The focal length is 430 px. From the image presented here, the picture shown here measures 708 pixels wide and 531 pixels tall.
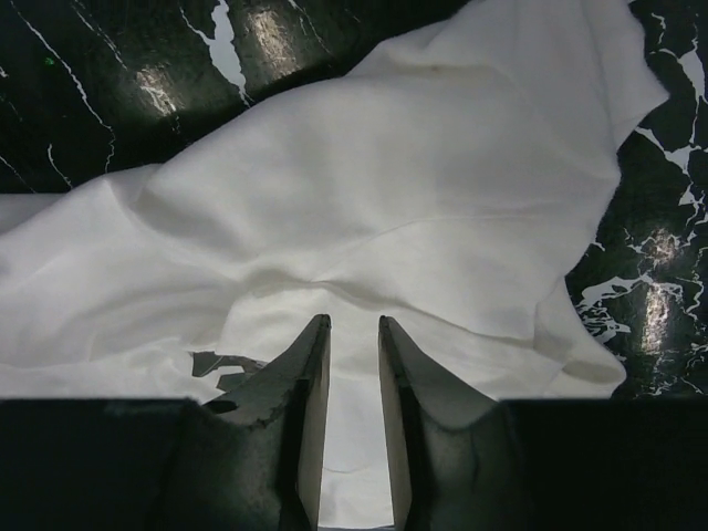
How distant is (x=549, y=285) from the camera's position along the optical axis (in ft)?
0.587

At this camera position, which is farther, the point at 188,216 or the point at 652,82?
the point at 188,216

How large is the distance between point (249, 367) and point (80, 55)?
208 millimetres

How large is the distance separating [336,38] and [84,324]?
0.252 metres

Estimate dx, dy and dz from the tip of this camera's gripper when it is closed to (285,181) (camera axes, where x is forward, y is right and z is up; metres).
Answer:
(0.018, -0.026, 0.053)

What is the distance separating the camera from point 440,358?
230 mm

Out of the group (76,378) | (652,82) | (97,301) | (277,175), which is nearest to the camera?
(652,82)

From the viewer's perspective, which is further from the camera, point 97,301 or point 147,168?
point 97,301

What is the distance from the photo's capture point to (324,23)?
5.72 inches

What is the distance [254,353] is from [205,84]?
133 mm

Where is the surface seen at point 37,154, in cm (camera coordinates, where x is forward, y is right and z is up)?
(20.3, -15.3, 5.5)

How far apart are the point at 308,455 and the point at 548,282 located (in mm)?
132

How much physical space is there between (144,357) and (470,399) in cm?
29.2

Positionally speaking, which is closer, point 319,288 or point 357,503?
point 319,288

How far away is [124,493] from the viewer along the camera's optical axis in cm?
3.0

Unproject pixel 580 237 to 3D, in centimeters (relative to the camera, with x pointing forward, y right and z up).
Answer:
(15.5, 8.0, 1.2)

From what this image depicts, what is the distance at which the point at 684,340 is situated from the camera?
8.76 inches

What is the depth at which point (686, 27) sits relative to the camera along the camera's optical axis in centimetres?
13.0

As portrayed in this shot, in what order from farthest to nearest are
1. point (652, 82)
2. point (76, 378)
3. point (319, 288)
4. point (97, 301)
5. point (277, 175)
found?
point (76, 378) > point (97, 301) > point (319, 288) > point (277, 175) > point (652, 82)

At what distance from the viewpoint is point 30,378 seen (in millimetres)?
370

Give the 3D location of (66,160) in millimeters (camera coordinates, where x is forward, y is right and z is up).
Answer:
(203, -138, 52)

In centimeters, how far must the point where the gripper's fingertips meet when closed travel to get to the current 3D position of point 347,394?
16.7

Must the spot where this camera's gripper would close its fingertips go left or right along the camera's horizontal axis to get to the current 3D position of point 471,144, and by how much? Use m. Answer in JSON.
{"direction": "right", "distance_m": 0.040}

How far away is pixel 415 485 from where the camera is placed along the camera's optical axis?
0.062 metres

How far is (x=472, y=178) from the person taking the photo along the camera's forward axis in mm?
155

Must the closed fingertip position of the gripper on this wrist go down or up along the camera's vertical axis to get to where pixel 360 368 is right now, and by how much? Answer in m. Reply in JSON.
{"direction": "down", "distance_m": 0.034}

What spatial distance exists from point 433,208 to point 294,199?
5.5 centimetres
